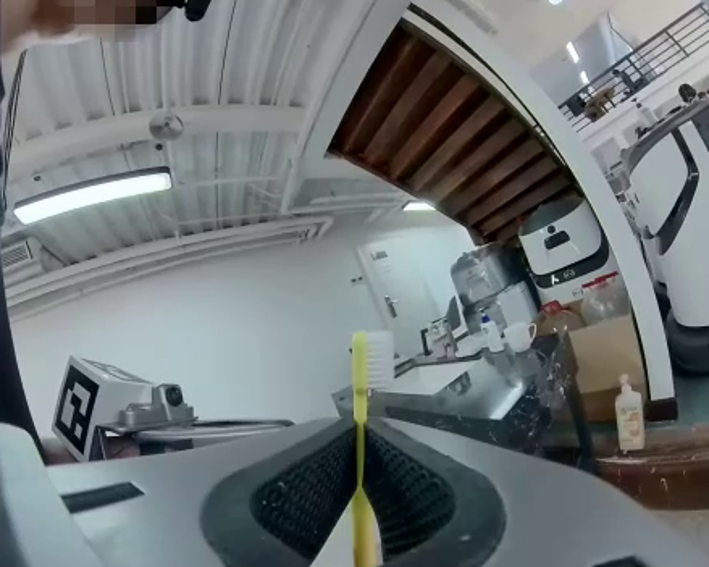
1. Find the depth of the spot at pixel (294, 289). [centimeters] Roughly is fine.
Approximately 310 centimeters
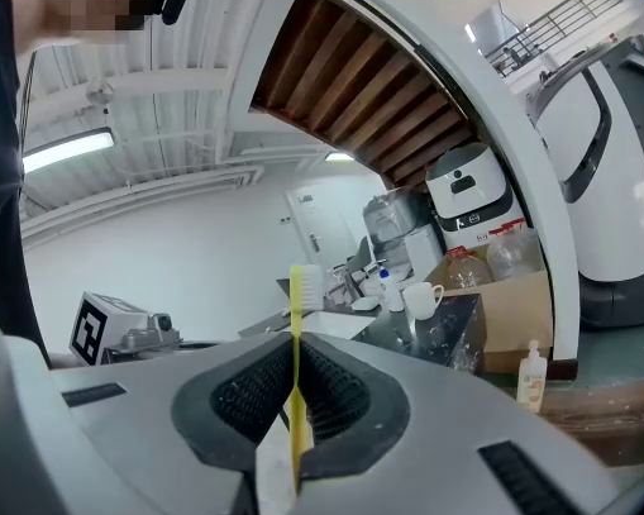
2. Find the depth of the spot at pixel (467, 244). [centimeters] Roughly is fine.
Approximately 116 centimeters
